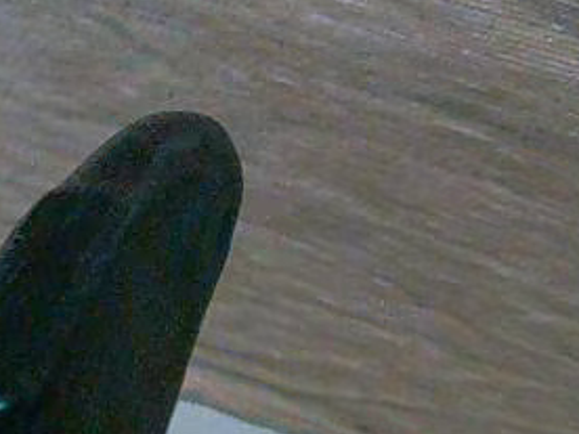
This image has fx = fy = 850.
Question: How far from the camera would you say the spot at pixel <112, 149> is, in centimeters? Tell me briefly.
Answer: 8.8 cm, roughly.

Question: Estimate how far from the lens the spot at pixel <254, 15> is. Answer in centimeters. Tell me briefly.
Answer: I'd say 17.4 cm.

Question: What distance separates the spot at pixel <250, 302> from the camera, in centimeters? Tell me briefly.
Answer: Depth: 24.6 cm.

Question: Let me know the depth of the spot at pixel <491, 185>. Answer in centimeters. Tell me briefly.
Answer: Somewhere near 17.5 cm.

